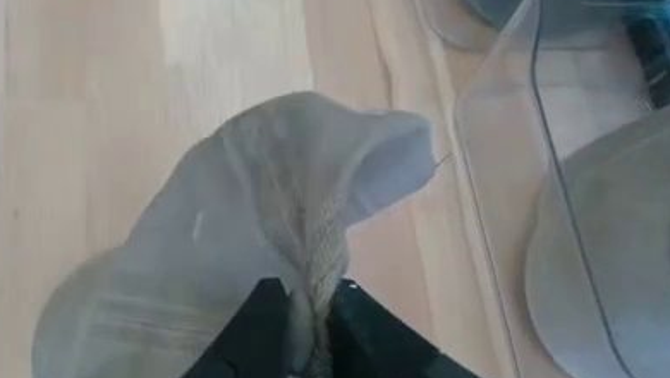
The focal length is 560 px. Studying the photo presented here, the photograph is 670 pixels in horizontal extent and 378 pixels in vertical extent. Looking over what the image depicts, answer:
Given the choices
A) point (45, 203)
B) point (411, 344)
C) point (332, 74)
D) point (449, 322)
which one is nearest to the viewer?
point (411, 344)

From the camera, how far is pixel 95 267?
278 mm

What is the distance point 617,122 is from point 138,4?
12.89 inches

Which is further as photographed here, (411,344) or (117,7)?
(117,7)

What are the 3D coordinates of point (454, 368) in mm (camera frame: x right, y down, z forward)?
(15, 23, 73)

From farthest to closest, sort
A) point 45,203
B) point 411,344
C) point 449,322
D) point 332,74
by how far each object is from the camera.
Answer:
point 332,74 > point 449,322 > point 45,203 > point 411,344

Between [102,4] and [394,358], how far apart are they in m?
0.34

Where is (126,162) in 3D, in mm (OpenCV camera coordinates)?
(-119, -16, 307)

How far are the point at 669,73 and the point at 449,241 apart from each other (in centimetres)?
20.3

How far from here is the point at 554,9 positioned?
337 mm

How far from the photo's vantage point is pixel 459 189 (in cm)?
35.8

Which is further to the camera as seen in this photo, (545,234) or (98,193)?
(545,234)

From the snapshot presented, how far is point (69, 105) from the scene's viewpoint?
1.022 feet

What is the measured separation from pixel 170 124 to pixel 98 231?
0.253 ft

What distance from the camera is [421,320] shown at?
319 mm

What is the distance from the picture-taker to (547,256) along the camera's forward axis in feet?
1.13

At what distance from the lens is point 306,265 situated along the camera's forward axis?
11.0 centimetres

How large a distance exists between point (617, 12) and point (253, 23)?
218mm

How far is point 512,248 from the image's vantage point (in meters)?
0.35

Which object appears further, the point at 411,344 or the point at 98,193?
the point at 98,193

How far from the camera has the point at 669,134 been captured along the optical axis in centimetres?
31.5

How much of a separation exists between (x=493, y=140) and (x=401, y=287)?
0.397ft

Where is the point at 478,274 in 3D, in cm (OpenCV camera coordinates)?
(8.2, 5.0, 33.9)
